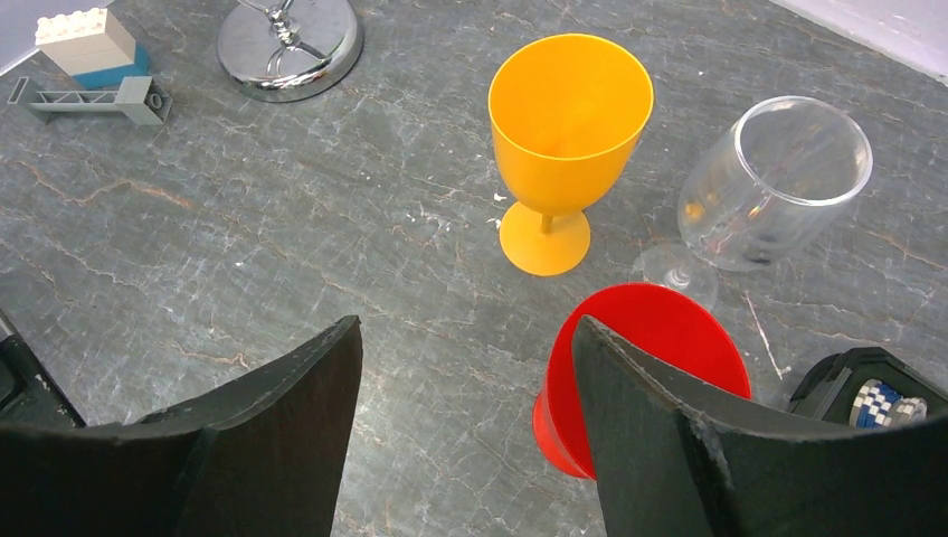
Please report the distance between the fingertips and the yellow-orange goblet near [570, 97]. About 8.0 in from the yellow-orange goblet near [570, 97].
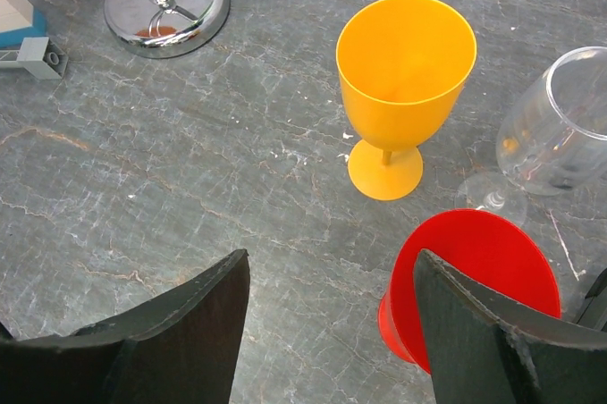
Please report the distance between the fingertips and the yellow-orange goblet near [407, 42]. About 7.5 in from the yellow-orange goblet near [407, 42].
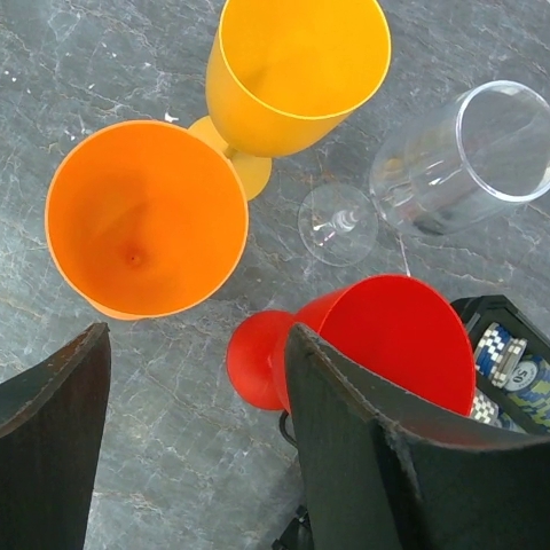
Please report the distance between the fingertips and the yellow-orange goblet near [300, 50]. About 8.0 in from the yellow-orange goblet near [300, 50].
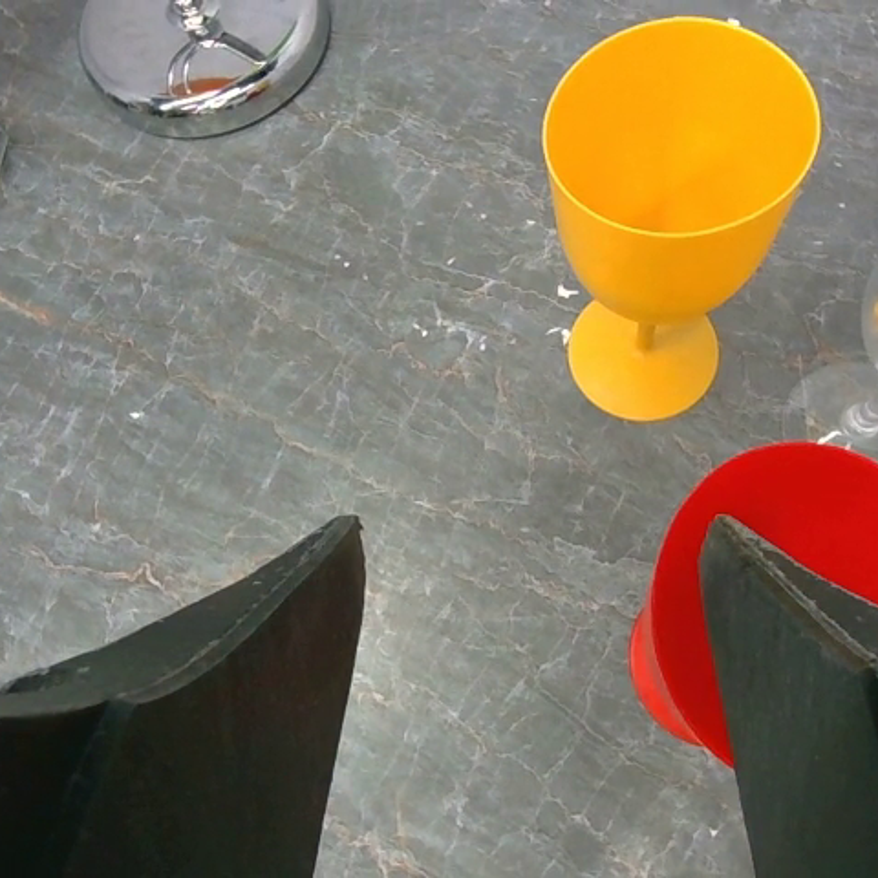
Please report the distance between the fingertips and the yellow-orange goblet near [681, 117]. About 7.8 in from the yellow-orange goblet near [681, 117].
